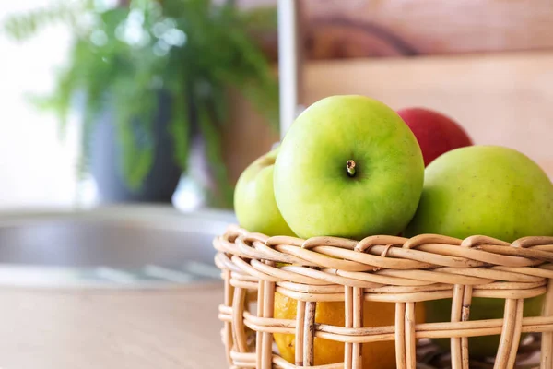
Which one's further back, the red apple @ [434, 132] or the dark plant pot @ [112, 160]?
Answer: Looks like the dark plant pot.
